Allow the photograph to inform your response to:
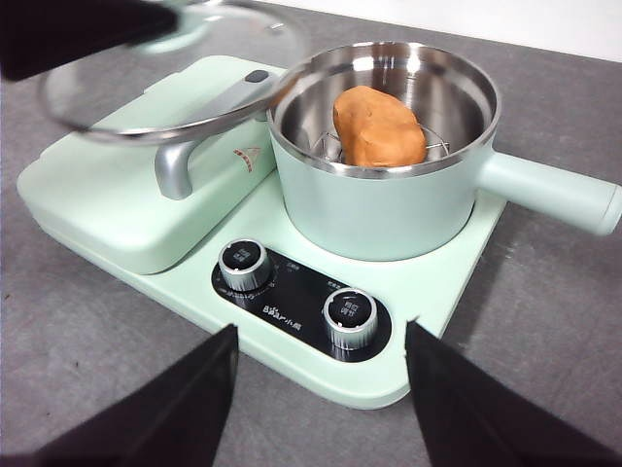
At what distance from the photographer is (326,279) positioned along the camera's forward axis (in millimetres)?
307

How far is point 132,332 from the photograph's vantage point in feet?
1.163

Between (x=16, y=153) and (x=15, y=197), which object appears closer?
(x=15, y=197)

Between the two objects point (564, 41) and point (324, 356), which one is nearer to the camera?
point (324, 356)

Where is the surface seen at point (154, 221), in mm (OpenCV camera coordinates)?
(-117, -8, 313)

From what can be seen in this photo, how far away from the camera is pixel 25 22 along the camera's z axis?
0.727 feet

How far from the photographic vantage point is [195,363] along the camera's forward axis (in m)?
0.097

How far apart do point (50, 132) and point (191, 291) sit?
0.394 meters

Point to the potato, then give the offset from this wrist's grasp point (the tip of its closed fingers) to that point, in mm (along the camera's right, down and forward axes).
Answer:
[378, 127], offset (38, -98, 164)

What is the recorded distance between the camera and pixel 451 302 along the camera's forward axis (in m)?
0.289

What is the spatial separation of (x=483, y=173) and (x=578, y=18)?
1.459ft

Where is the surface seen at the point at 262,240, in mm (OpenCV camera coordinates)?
(-43, 7, 338)

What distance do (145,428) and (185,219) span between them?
25.8 cm

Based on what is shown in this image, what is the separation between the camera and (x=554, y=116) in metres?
0.507

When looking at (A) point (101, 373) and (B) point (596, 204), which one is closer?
(B) point (596, 204)

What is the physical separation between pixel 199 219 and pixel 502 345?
24.3 cm

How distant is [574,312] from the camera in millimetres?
338

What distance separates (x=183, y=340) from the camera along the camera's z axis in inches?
13.63
